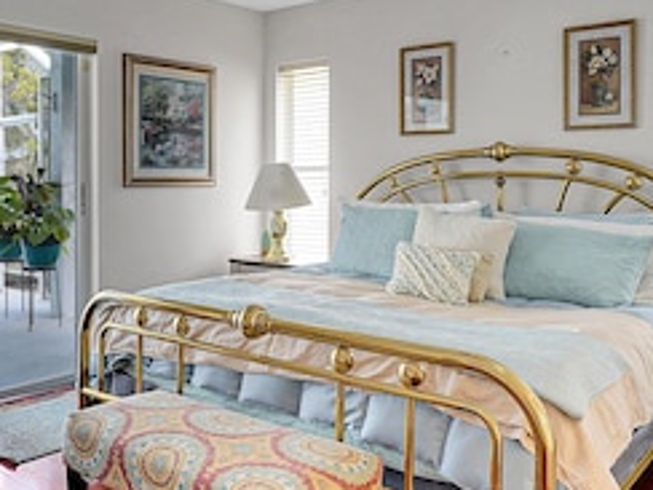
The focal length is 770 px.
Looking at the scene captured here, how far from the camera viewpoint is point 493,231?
3856mm

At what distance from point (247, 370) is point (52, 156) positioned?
87.7 inches

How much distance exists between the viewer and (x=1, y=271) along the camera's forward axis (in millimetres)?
4219

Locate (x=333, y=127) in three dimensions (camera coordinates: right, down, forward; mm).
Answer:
(18, -843, 5449)

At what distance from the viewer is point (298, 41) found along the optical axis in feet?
18.4

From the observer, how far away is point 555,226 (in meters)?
3.93

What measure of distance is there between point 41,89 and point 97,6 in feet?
2.05

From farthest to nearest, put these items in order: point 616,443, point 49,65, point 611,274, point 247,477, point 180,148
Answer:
1. point 180,148
2. point 49,65
3. point 611,274
4. point 616,443
5. point 247,477

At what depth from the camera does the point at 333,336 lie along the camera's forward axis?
255 centimetres

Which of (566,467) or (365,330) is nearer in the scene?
(566,467)

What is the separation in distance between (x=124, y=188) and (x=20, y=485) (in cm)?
213

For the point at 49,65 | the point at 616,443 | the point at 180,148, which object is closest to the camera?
the point at 616,443

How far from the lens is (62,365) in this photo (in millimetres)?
4619

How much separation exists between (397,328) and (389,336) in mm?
148

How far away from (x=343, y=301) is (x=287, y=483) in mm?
1383

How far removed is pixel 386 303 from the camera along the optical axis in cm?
346

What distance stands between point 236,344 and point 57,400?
1.75m

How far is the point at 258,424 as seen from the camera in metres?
2.53

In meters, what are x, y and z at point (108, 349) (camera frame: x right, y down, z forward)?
(-1.02, 0.48, 3.49)

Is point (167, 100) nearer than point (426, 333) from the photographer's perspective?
No

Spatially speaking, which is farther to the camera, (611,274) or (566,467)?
(611,274)

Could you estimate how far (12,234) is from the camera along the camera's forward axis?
4.24m

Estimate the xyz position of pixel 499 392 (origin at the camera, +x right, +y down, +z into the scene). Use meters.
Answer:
(0.47, 0.41, 2.37)
